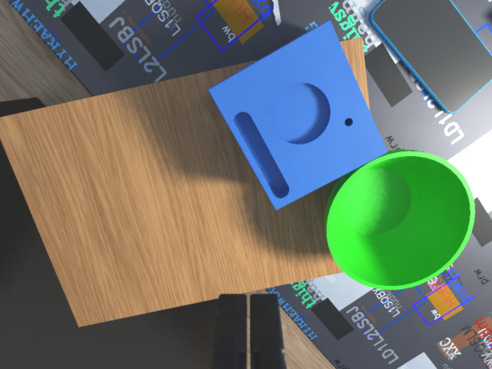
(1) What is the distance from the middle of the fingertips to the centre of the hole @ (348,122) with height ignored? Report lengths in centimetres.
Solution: 10.3
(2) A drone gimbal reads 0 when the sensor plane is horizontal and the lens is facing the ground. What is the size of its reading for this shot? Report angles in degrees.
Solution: 17
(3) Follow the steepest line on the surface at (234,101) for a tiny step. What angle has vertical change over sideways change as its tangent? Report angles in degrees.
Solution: 0
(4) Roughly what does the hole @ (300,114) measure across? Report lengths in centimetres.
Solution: 5.4
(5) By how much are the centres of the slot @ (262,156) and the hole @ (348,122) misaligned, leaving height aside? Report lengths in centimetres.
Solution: 8.3
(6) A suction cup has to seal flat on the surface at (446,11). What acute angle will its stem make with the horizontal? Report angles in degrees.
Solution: 90
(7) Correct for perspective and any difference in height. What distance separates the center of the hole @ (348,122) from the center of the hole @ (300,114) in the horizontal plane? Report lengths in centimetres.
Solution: 4.5
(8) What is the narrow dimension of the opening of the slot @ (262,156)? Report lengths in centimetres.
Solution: 1.6
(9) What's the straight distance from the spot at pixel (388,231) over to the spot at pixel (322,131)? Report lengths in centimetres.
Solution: 18.5
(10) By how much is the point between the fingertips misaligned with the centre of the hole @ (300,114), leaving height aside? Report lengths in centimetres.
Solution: 6.4
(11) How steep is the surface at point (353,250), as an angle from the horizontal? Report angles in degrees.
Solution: 61
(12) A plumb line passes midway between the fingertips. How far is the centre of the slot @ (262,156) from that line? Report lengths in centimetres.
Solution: 2.5
